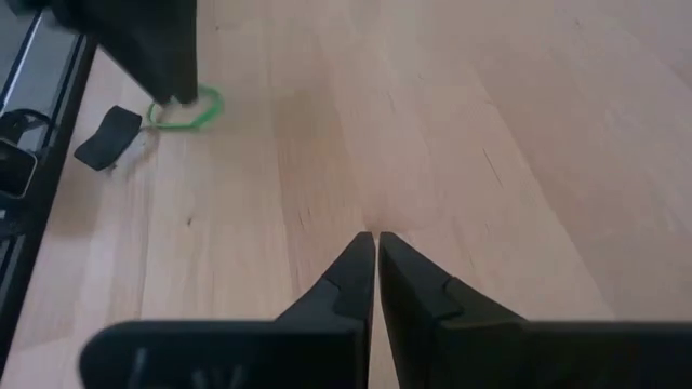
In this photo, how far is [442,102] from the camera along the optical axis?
0.748 ft

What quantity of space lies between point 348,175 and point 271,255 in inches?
2.61

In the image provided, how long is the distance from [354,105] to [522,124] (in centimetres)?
10.8

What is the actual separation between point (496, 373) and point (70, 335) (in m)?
0.26

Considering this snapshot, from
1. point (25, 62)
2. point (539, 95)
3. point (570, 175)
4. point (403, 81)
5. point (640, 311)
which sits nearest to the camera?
point (640, 311)

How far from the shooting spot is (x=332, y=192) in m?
0.21

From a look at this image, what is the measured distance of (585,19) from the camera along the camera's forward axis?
0.763 feet

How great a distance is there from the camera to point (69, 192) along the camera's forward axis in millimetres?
272

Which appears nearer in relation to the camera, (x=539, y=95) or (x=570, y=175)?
(x=570, y=175)

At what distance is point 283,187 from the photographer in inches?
8.87

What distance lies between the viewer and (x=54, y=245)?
24.9 cm

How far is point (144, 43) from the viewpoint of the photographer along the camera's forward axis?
0.705 feet

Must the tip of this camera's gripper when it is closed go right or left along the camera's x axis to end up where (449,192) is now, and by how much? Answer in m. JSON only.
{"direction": "right", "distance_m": 0.047}

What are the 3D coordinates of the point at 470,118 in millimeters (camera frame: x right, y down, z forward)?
(77, -47, 216)

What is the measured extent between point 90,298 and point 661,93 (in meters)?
0.36

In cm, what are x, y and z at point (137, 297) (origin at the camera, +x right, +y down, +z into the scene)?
(-12.6, 6.2, 21.1)

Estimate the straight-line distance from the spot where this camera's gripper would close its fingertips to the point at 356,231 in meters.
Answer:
0.09

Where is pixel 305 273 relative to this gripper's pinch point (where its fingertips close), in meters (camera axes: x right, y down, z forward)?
(-0.033, 0.025, 0.084)

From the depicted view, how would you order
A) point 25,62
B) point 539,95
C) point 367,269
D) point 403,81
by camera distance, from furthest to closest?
1. point 25,62
2. point 403,81
3. point 539,95
4. point 367,269

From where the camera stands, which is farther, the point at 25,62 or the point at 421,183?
the point at 25,62

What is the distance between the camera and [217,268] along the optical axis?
0.21 metres

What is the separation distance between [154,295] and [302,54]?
206 millimetres

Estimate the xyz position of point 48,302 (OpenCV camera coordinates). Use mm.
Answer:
(-192, 69, 225)

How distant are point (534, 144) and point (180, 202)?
22.7 centimetres

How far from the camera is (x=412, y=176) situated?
206 millimetres

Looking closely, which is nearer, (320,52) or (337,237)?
(337,237)

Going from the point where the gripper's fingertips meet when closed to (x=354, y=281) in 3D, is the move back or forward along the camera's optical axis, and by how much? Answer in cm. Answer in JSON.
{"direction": "back", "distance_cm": 3.7}
